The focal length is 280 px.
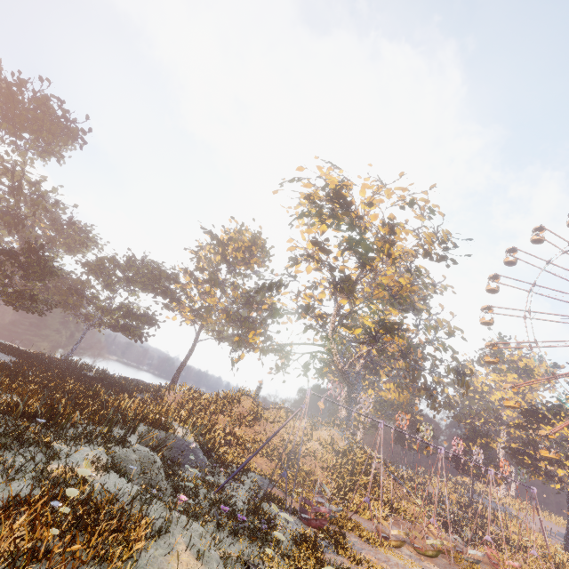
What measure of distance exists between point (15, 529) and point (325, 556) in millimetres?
11635

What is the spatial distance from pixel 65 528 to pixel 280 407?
96.4 ft

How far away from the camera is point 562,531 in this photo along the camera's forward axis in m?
49.5

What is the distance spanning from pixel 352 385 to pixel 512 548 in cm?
2122

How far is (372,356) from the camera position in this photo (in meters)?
40.2

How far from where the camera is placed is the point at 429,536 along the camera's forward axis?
20.5 meters

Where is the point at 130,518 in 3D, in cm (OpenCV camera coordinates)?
(-349, 529, 643)

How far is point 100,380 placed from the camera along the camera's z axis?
2661 centimetres

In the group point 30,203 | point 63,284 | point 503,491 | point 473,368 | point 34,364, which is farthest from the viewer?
point 473,368

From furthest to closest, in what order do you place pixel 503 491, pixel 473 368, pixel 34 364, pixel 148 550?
pixel 473 368 → pixel 503 491 → pixel 34 364 → pixel 148 550

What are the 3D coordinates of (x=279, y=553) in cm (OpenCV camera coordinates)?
(-17, 951, 1006)

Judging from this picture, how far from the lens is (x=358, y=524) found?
56.3ft

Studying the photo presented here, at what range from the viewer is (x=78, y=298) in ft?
127

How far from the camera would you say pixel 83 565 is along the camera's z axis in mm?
4836

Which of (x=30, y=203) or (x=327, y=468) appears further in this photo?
(x=30, y=203)

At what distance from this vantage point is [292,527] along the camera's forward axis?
12.8m

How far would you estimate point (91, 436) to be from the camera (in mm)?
11133

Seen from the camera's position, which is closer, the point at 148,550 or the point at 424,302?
the point at 148,550

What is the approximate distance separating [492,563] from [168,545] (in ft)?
93.2

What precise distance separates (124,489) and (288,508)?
38.9 feet

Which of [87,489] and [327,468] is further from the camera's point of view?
[327,468]

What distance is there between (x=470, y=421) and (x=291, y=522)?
80.6 m

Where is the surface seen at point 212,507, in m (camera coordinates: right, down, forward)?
(-2.89, 8.87, 11.34)
